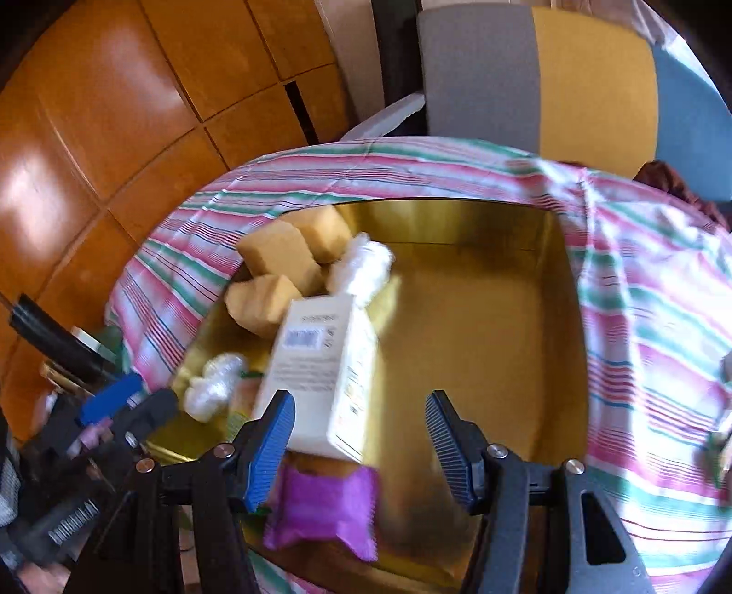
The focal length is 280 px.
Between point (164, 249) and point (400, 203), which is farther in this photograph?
point (164, 249)

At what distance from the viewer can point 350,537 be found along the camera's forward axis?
0.103 meters

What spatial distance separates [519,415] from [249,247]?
0.780ft

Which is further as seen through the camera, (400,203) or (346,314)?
(400,203)

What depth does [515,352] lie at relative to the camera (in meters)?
0.181

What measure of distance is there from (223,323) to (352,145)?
1.294 feet

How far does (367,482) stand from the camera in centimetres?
13.4

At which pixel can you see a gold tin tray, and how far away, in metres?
(481, 320), 0.206 metres

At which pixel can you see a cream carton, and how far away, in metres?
[323,366], 0.152 metres

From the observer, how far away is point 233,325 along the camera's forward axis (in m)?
0.243

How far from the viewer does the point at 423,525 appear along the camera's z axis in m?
0.127

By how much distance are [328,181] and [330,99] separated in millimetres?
932

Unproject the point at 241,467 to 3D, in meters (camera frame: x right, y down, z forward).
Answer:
(-0.036, 0.049, 0.065)

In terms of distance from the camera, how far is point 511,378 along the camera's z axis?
0.559 feet

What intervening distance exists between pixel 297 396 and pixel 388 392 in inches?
2.87

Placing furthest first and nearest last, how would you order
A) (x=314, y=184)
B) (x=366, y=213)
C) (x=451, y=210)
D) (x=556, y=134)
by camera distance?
(x=556, y=134) → (x=314, y=184) → (x=366, y=213) → (x=451, y=210)

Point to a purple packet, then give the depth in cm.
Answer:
[325, 509], 11.2 cm

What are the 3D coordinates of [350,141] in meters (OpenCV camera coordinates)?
(-0.026, -0.290, 0.469)

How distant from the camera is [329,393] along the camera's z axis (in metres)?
0.139

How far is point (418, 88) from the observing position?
78.3 cm
